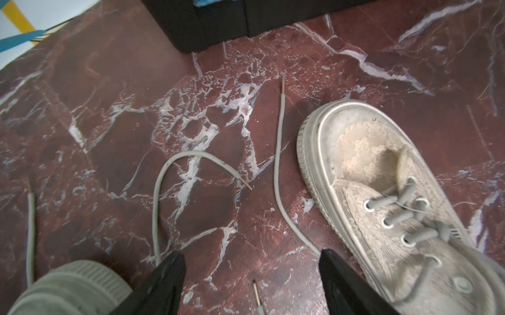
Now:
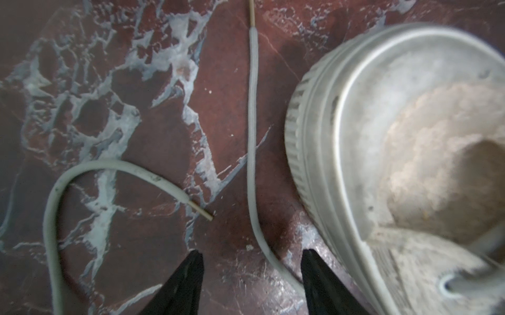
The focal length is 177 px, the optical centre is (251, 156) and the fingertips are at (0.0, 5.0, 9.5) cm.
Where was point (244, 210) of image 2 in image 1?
[271, 186]
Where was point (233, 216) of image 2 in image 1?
[264, 189]
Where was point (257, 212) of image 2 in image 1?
[278, 188]
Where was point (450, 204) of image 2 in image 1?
[377, 180]
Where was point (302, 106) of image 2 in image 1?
[305, 128]
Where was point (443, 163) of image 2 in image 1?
[372, 160]
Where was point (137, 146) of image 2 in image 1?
[214, 145]
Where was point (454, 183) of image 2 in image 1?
[378, 170]
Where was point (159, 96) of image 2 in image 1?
[230, 121]
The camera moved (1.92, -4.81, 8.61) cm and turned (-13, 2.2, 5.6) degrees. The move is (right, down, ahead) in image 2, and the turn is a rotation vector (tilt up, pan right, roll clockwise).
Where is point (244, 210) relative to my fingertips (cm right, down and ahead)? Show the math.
Same point in image 1: (271, 186)
Lens distortion: small
Corrected for the turn = (271, 186) rotated by (13, -2.2, -5.6) degrees = (265, 144)
Shift in y = 144 - 210 = -66 px
Pixels from centre = 144 - 156 = -12 px
Depth = (focal length * move down - pixels from centre * move ahead) / shift = (177 * (-4.81) - (-12) * 8.61) / (-66) = (-851.37 - (-103.32)) / (-66) = -748.05 / (-66) = 11.3 cm
Right of the camera ~ -0.5 cm
Down from the camera ~ 3.2 cm
Offset = (right, down, depth) - fingertips = (-0.5, 3.2, 11.3) - (0.0, 5.0, 9.5) = (-0.5, -1.8, 1.8) cm
Would closing now pinch that exact spot? no
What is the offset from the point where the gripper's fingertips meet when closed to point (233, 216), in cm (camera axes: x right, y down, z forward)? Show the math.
Same point in image 1: (264, 189)
Lens distortion: small
Corrected for the turn = (264, 189) rotated by (13, -2.2, -5.6) degrees = (258, 147)
Shift in y = 147 - 216 = -69 px
Pixels from centre = 147 - 156 = -9 px
Depth = (focal length * move down - pixels from centre * move ahead) / shift = (177 * (-4.81) - (-9) * 8.61) / (-69) = (-851.37 - (-77.49)) / (-69) = -773.88 / (-69) = 11.2 cm
Right of the camera ~ -1.1 cm
Down from the camera ~ 3.6 cm
Offset = (right, down, depth) - fingertips = (-1.1, 3.6, 11.2) - (0.0, 5.0, 9.5) = (-1.1, -1.4, 1.7) cm
Would closing now pinch that exact spot? no
